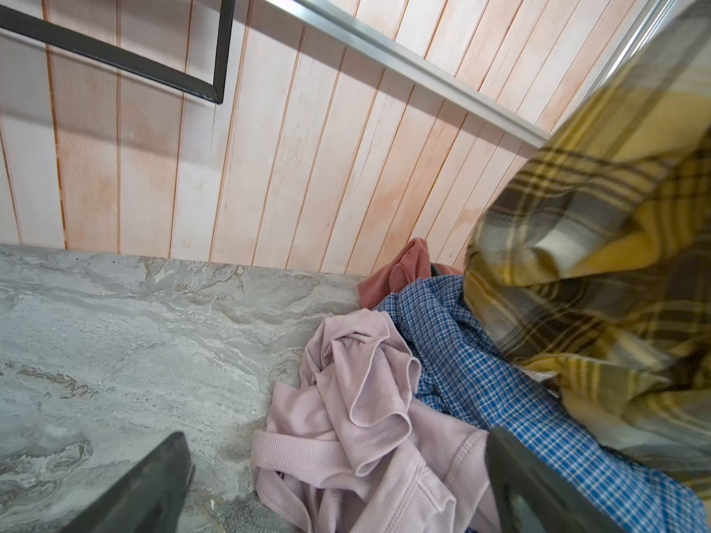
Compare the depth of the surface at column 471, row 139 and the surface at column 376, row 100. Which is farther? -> the surface at column 471, row 139
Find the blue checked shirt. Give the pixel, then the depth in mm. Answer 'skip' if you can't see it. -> column 472, row 369, 253 millimeters
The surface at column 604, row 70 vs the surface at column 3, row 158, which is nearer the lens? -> the surface at column 3, row 158
